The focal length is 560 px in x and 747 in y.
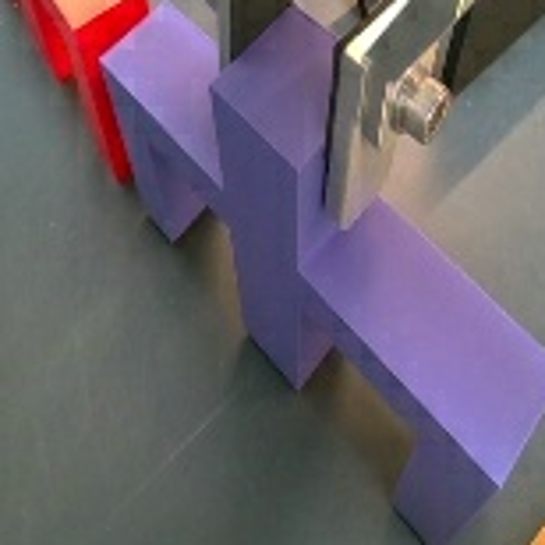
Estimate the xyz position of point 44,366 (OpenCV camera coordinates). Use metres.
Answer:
(-0.090, 0.028, 0.217)

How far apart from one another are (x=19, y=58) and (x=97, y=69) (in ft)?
0.34

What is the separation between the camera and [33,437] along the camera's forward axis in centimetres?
20.6

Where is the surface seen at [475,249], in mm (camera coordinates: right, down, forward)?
(87, -8, 237)

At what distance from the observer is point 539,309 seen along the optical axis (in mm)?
226

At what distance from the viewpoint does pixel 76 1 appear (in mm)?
202

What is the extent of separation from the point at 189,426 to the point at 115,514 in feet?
0.11

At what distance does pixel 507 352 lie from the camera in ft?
0.50

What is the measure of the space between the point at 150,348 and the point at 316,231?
91 millimetres

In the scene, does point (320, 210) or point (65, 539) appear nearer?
point (320, 210)

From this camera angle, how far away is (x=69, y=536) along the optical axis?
0.19m

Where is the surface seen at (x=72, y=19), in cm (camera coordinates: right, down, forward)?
(-7.3, -6.9, 19.8)

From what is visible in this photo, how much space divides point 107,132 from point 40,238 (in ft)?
0.15

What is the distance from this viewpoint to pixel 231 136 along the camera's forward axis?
153mm

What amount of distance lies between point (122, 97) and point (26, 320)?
0.262 feet

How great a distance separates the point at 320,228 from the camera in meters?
0.16

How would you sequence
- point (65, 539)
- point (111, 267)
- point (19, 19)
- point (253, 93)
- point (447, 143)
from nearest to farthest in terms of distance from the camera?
point (253, 93) → point (65, 539) → point (111, 267) → point (447, 143) → point (19, 19)

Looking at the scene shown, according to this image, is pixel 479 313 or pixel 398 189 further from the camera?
pixel 398 189

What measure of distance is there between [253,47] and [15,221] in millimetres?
148

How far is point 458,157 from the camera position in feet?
0.85

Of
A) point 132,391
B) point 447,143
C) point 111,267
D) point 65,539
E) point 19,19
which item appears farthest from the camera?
point 19,19

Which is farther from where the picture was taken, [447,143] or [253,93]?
[447,143]

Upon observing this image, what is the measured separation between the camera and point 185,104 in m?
0.19
